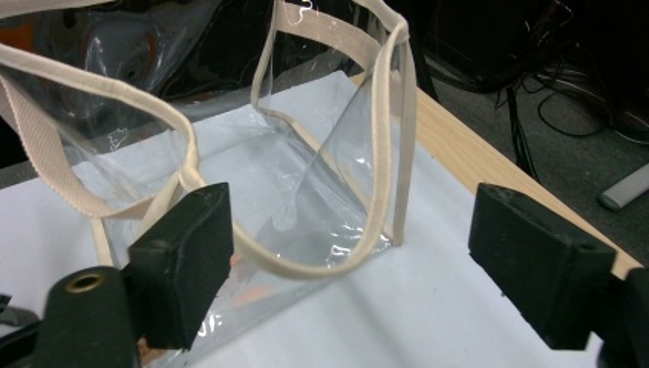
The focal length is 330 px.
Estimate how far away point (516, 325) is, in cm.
27.9
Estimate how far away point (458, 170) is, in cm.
40.8
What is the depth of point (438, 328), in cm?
27.7
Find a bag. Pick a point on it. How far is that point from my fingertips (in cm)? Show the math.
Where the fingertips would meet: pixel (350, 203), depth ≈ 11.2 cm
Bag: pixel (300, 134), depth ≈ 40.8 cm
Forward = object depth - fingertip depth = 40.8 - 11.2 = 29.6 cm
Right of the fingertips ≈ -3.7 cm
Down from the fingertips ≈ -6.7 cm
Total distance = √(forward² + right² + down²) = √(29.6² + (-3.7)² + (-6.7)²) = 30.6 cm
